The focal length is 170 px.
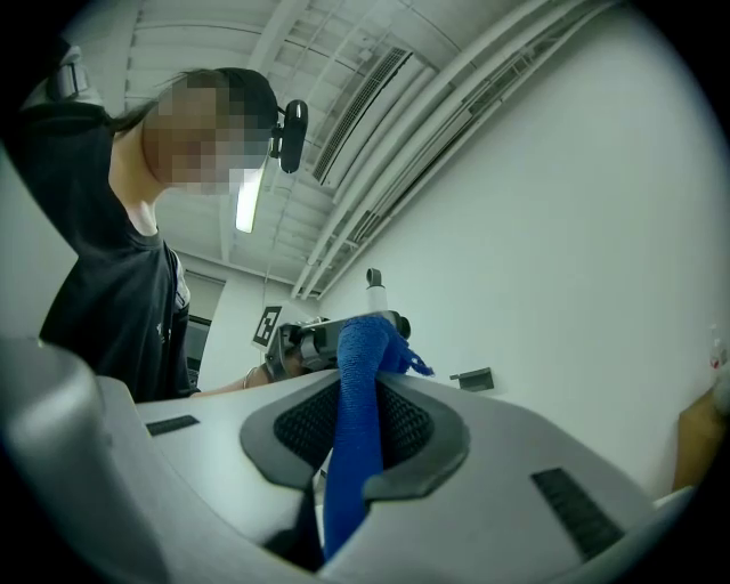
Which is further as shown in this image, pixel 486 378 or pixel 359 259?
pixel 359 259

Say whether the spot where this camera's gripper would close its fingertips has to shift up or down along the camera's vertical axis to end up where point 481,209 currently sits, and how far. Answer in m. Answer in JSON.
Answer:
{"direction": "up", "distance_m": 0.525}

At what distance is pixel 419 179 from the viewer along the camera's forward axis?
55.37 inches

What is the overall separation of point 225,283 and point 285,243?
1291mm

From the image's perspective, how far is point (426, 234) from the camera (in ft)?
4.09

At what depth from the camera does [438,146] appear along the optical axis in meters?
1.13

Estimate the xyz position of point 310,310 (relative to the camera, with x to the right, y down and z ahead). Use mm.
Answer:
(-855, 418, 2854)

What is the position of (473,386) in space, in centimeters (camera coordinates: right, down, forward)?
(51.2, 45.3, 63.3)

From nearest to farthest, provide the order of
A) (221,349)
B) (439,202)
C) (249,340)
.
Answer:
(439,202) → (221,349) → (249,340)

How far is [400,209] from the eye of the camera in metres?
1.60

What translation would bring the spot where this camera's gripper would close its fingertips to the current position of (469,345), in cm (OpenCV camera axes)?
(56.3, 24.8, 66.5)

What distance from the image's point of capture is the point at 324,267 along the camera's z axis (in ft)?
7.29

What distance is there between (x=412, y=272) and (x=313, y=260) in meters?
1.31

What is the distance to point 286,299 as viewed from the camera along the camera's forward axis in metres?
2.75

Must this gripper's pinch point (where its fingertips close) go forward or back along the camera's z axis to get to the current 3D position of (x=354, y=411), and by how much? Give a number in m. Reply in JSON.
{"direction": "back", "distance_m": 0.023}

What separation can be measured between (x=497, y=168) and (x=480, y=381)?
1.24m

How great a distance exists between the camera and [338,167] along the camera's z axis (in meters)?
1.33

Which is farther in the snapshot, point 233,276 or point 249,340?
point 233,276

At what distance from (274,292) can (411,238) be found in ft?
7.63

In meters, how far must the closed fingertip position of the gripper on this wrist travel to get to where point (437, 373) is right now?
0.99

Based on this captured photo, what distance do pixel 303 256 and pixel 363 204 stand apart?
4.506 feet

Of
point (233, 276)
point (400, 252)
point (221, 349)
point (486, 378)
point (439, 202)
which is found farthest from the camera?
point (233, 276)

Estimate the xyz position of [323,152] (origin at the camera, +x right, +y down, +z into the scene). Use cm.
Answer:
(-32.2, -115.5, 124.3)

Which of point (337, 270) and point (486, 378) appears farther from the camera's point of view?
point (337, 270)

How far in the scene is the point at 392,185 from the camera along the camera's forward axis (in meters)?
1.44

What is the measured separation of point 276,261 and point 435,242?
2361 mm

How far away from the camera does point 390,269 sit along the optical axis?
1.52 metres
